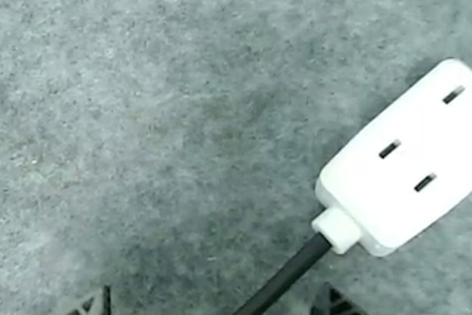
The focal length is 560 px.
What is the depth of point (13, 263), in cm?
17.6
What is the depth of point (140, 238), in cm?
17.2
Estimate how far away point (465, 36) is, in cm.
17.3
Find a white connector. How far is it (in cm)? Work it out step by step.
Pixel: (445, 137)
Edges: (375, 119), (451, 208)
Size in pixels = sqrt((451 - 375)^2 + (208 - 119)^2) = 117 px
Physical size: about 3.0 cm
Depth = focal length * physical size / size in pixels = 560 * 3.0 / 117 = 14.4 cm
